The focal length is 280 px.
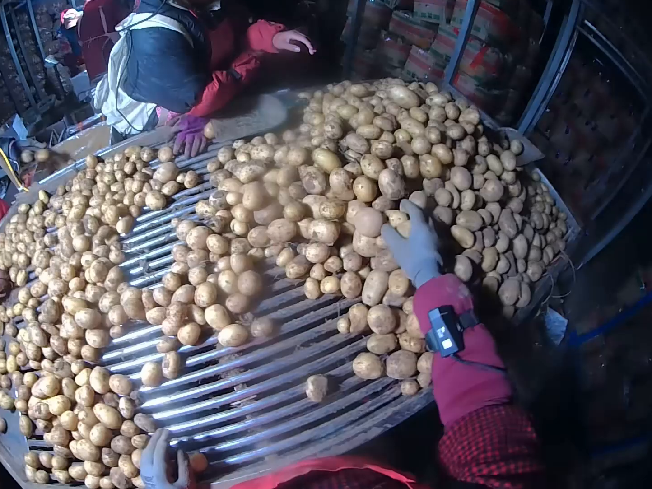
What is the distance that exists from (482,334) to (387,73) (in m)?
1.965

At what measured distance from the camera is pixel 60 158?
0.747m

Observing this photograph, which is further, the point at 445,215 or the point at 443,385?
the point at 445,215

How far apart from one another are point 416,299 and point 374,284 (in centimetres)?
13.6

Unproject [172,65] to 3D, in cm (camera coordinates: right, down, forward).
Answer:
(-35.4, -44.8, 50.1)

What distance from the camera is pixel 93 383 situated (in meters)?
0.349

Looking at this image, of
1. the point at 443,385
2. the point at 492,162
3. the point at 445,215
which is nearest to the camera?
the point at 443,385

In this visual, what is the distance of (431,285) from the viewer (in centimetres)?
39.9

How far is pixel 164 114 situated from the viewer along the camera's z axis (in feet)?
2.250

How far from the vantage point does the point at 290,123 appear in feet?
2.623

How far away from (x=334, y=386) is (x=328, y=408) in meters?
0.046

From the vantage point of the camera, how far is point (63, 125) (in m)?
1.337

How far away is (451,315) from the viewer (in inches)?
14.34

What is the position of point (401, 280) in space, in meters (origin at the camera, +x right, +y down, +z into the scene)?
(0.147, 0.068, 0.522)

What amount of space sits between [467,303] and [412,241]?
142 mm

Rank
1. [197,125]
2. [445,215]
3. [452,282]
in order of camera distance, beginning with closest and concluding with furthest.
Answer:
1. [452,282]
2. [445,215]
3. [197,125]

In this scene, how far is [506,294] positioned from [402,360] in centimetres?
28.8

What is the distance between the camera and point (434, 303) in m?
0.391

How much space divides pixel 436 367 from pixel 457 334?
2.34 inches

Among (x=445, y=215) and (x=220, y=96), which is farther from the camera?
(x=220, y=96)

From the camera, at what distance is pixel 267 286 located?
55.4cm

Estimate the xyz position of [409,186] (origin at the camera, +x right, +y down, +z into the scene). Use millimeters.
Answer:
(181, -121, 569)

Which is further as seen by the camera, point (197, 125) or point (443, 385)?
point (197, 125)
